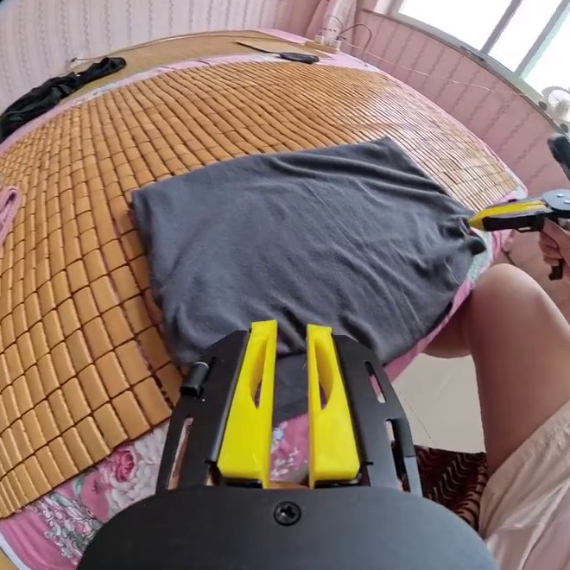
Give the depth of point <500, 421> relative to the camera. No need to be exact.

Estimated at 8 inches.

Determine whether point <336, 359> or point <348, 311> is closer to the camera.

That's point <336, 359>.

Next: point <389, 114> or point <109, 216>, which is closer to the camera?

The closer one is point <109, 216>.

